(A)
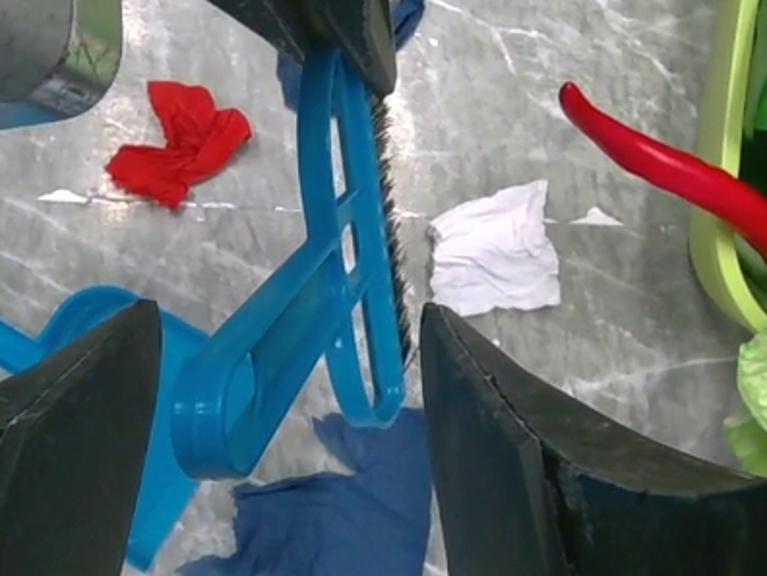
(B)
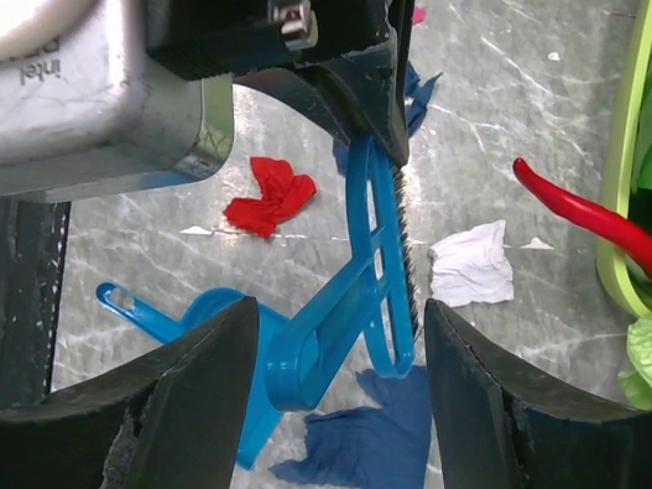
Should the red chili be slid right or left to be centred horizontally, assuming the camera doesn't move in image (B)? left
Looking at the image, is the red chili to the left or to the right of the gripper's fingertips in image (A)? right
